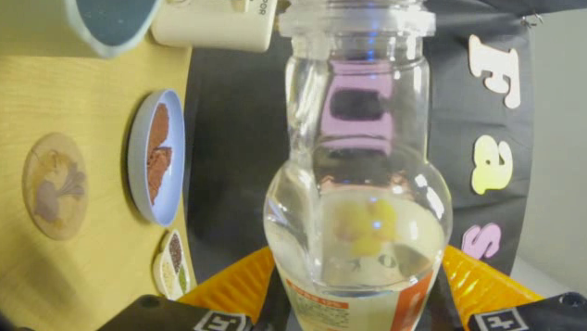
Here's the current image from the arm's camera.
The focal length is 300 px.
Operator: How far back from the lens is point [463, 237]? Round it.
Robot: 102 cm
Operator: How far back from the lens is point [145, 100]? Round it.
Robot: 34 cm
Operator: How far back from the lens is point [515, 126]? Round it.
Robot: 107 cm
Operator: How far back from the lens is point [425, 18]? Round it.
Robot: 7 cm
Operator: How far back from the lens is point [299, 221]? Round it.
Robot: 9 cm
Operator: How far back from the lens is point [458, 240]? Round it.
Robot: 101 cm
